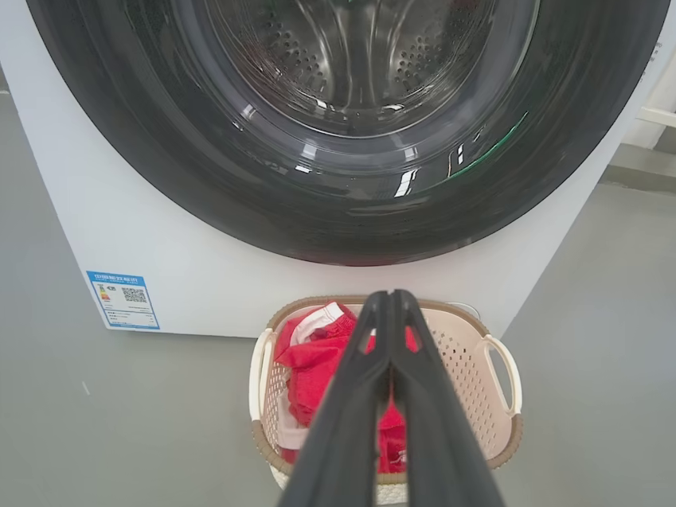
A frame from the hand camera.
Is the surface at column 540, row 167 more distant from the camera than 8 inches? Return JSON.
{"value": true}
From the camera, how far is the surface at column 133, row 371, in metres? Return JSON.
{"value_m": 0.559}
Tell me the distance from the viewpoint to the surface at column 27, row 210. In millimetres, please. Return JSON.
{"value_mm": 742}
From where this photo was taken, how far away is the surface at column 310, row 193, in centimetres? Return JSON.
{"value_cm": 43.6}
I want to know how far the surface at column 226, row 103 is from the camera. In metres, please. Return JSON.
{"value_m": 0.394}
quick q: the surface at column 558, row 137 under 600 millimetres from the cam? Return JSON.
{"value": true}
